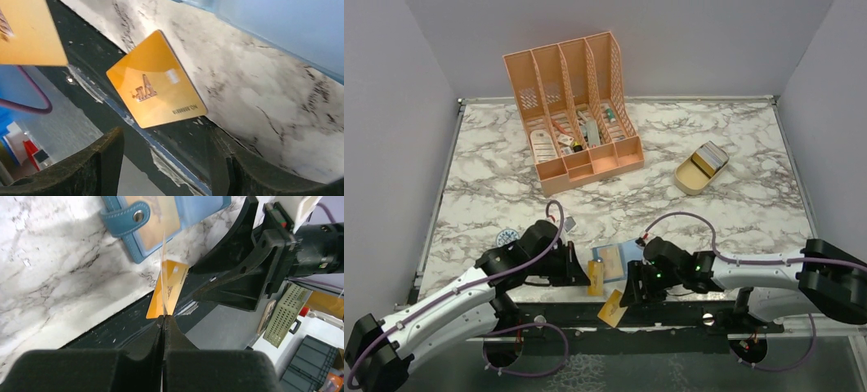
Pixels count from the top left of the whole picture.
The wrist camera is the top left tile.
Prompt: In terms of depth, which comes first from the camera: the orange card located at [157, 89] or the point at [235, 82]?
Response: point at [235, 82]

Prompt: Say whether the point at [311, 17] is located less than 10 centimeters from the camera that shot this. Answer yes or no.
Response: yes

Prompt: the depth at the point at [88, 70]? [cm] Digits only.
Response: 22.2

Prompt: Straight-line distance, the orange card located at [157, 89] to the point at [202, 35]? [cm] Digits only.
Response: 5.7

